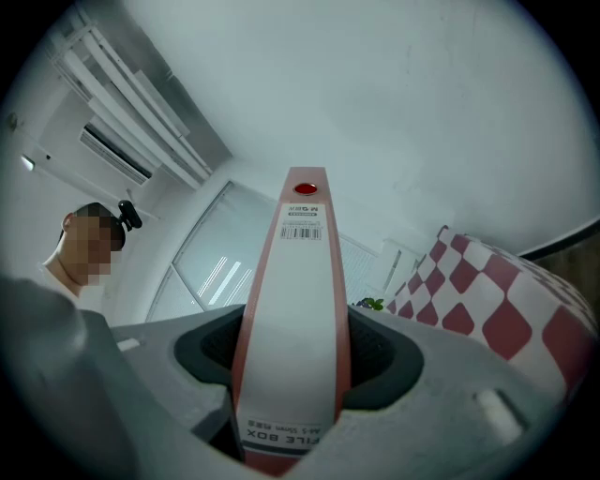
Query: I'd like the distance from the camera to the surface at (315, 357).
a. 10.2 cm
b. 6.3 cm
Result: b
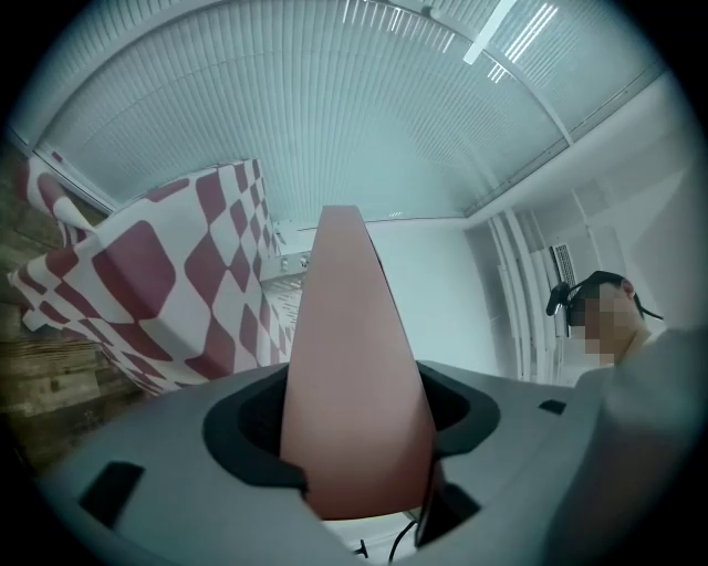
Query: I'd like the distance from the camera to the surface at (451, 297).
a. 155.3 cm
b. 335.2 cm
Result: a
